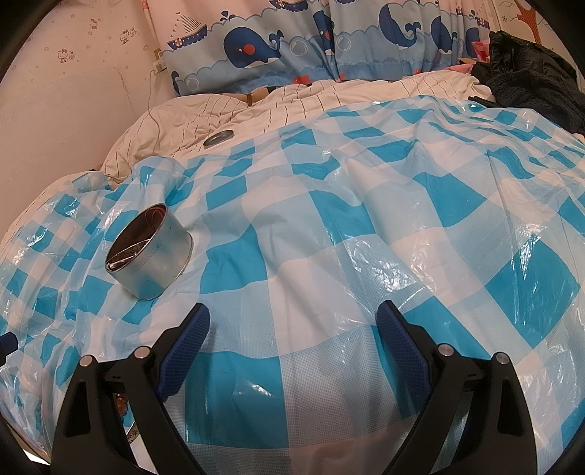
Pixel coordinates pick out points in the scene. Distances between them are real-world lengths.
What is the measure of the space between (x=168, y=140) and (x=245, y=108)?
1.049 feet

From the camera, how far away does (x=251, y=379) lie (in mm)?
104

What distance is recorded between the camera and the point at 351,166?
208 millimetres

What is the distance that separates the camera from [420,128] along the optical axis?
22.9 cm

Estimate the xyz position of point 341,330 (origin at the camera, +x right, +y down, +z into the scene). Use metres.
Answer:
(0.025, 0.044, 0.109)

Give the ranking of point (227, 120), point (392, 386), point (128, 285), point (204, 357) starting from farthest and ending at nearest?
point (227, 120)
point (128, 285)
point (204, 357)
point (392, 386)

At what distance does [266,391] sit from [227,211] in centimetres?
16.5

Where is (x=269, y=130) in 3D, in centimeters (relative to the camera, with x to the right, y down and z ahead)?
(-6.3, -30.0, 53.1)

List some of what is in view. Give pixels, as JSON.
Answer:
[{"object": "whale-print curtain", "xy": [329, 40]}]

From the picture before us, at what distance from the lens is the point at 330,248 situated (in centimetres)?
13.7

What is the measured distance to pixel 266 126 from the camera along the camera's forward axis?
0.57 metres

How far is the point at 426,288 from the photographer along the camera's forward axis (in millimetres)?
107

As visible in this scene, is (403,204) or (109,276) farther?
(109,276)

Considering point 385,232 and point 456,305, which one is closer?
point 456,305

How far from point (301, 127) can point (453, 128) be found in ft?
0.96

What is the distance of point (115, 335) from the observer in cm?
15.1

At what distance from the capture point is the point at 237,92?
860 mm

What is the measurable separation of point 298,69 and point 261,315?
3.301 feet
